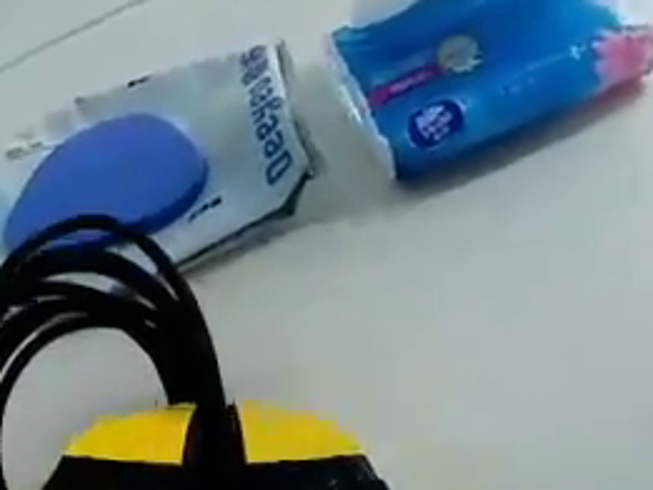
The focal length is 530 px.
the spot at pixel [251, 3] depth from viewpoint (millimetres): 335
camera range to the spot at pixel [53, 381] (millimetres): 207
the spot at pixel [313, 386] / the spot at pixel [639, 148] distance (millimetres): 173
distance from camera to the spot at pixel [641, 171] (millimetres): 203
camera-to-spot at pixel [614, 43] distance (millimetres): 195
distance the spot at pixel [459, 46] to the spot at pixel [53, 381] (millimetres): 225
d(the spot at pixel [251, 3], the spot at pixel [641, 171]) (millimetres): 269
depth of the spot at pixel [639, 148] (millimetres): 209
